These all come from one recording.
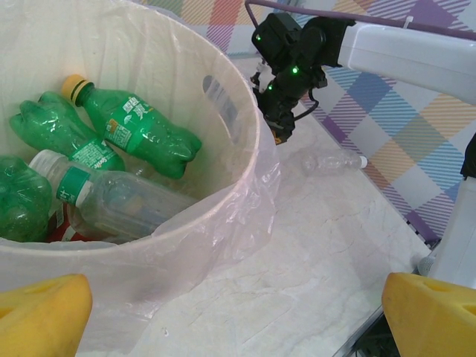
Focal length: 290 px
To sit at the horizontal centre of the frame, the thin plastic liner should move right.
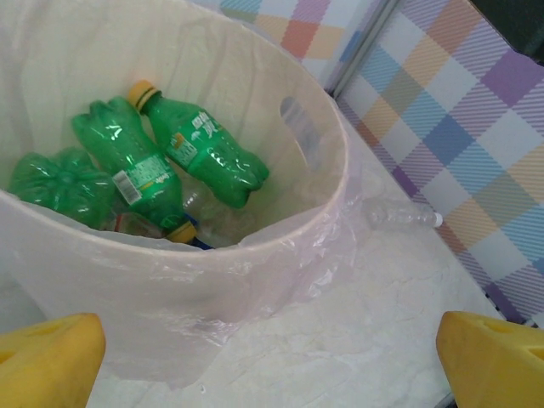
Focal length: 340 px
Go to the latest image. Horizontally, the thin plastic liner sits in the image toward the left.
